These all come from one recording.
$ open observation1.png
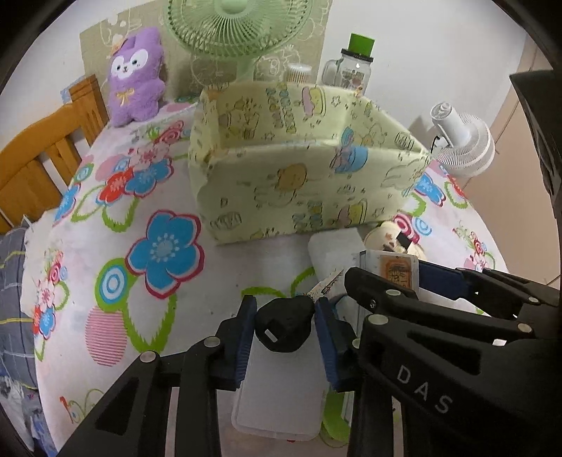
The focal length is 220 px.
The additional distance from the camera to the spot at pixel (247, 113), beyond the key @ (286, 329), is 11 cm.
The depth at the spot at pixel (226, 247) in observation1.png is 19 cm.
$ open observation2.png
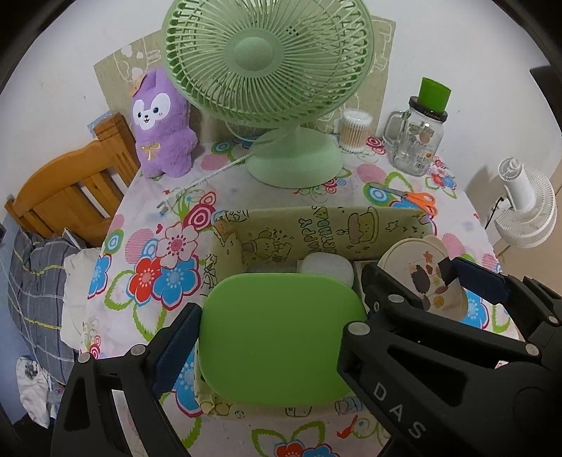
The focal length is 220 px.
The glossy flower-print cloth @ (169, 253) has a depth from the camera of 28 cm.
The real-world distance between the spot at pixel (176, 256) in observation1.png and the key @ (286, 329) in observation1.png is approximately 13 cm.
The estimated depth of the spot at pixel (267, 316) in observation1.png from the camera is 11 cm.
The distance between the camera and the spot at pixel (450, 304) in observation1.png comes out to 17 cm.
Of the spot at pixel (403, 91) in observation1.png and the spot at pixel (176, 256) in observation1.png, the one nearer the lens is the spot at pixel (176, 256) in observation1.png.
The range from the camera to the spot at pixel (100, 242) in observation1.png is 18 cm.
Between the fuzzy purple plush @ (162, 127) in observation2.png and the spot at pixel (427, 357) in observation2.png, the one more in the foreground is the spot at pixel (427, 357) in observation2.png.
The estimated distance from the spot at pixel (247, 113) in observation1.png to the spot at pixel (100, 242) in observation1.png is 23 cm.
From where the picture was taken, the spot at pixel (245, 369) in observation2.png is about 10 cm away.
